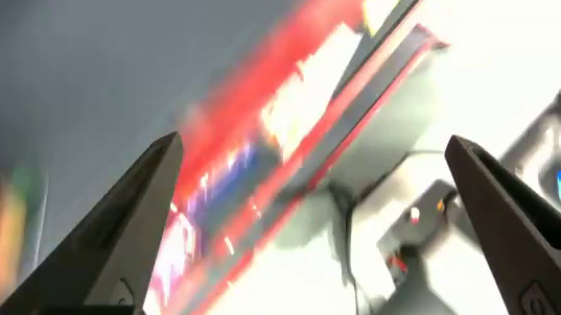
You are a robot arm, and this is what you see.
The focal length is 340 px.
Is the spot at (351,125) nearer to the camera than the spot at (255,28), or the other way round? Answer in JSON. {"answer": "spot at (255,28)"}
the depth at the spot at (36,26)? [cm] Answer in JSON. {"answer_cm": 23.3}
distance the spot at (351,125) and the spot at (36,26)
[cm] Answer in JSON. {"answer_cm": 89.4}
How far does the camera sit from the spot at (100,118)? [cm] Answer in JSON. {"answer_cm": 21.7}
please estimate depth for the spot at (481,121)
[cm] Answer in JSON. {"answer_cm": 112.6}
